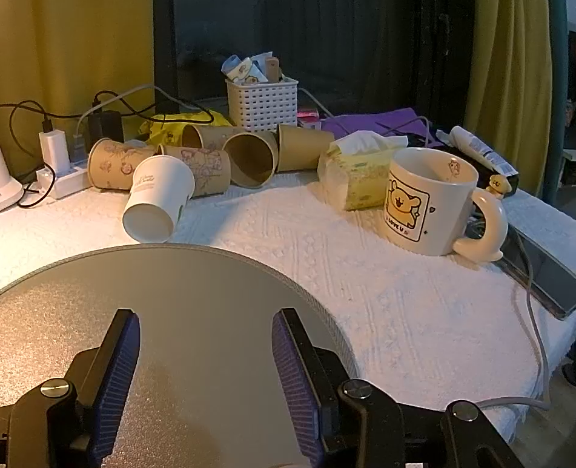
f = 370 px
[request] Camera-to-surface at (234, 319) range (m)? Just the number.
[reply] 0.277
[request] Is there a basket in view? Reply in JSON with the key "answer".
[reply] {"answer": "yes"}
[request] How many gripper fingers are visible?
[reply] Two fingers
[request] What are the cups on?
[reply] The cups are on a white tabletop.
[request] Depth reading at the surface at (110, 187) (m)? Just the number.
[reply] 0.448
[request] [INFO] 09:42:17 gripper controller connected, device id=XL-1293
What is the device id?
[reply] XL-1293
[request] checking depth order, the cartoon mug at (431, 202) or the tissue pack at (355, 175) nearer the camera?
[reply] cartoon mug
